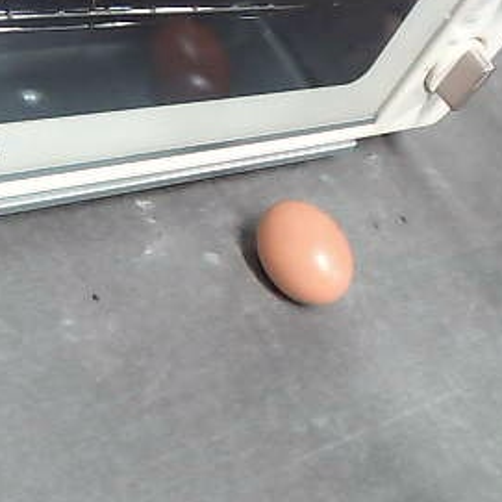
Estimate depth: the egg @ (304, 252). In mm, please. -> 429mm
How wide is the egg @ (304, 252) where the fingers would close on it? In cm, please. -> 6cm
